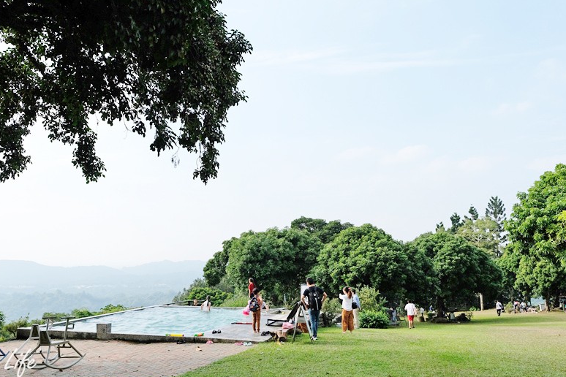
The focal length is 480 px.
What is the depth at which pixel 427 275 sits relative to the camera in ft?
99.0

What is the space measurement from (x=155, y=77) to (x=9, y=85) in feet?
12.5

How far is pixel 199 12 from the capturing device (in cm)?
722

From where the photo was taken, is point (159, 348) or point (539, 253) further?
point (539, 253)

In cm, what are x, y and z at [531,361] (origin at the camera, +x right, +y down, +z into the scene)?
(498, 345, 953)

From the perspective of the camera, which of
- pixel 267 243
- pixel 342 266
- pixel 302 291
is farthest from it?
pixel 267 243

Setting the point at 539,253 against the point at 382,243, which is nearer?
the point at 539,253

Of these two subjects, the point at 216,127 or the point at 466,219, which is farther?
the point at 466,219

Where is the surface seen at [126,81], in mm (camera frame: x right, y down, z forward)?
(-2985, -2045, 9094)

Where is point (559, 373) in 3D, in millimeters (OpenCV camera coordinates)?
(4717, 3163, 8139)

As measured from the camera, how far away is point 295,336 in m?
13.7

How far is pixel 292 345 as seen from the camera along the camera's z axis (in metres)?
12.1

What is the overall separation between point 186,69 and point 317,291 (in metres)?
7.44

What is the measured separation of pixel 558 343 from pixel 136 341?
1211 cm

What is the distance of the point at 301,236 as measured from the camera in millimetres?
36420

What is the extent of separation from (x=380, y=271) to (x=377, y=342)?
1364cm

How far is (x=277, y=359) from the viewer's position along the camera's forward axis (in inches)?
386

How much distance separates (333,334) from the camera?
14.7m

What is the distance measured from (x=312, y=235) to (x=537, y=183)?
19.1m

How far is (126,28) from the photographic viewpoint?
6.57 m

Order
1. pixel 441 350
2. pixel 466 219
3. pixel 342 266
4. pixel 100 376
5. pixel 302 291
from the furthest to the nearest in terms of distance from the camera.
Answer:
pixel 466 219
pixel 342 266
pixel 302 291
pixel 441 350
pixel 100 376

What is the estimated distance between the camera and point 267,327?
16.4 m

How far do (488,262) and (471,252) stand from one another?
219 cm
